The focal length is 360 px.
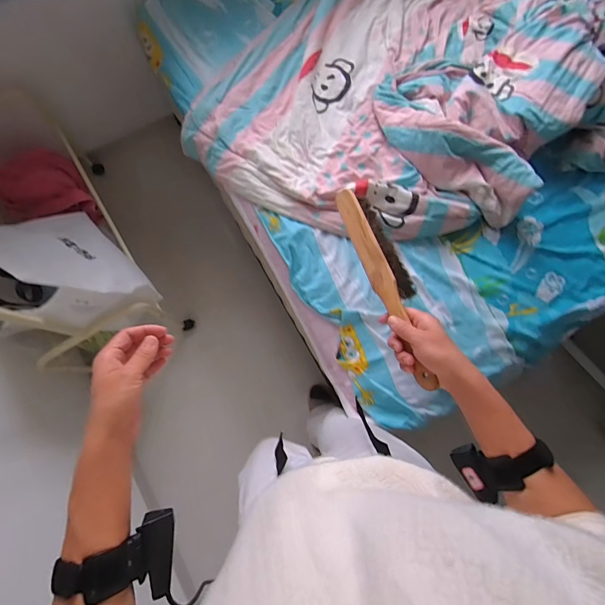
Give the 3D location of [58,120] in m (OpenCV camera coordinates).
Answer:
(-0.861, -0.641, 1.258)

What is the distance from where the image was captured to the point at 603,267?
0.95 meters

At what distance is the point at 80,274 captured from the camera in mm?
891

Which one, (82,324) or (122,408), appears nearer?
(122,408)

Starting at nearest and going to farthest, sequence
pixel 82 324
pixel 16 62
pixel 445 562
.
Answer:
pixel 445 562
pixel 82 324
pixel 16 62

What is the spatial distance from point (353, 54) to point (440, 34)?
26.7 centimetres

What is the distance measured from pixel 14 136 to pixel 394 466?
1528 millimetres

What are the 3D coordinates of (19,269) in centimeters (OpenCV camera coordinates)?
(-67.4, -7.8, 84.2)

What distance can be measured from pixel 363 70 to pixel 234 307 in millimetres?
943

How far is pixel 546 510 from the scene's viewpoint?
37.6 cm

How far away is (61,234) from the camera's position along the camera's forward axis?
100.9 cm

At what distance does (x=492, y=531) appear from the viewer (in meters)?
0.24

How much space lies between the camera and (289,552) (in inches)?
10.34

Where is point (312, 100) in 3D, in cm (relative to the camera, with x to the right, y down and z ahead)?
(2.4, -57.2, 102.7)

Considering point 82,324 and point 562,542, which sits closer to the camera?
point 562,542

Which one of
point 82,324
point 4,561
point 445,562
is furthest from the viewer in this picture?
point 82,324

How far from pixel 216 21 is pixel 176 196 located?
595 millimetres

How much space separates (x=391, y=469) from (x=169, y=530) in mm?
253

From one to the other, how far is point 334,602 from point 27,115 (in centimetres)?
157.9

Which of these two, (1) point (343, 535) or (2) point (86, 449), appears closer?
(1) point (343, 535)

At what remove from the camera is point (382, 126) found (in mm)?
993

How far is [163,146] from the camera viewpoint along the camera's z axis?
1.37 meters

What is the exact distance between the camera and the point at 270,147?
1.00 meters
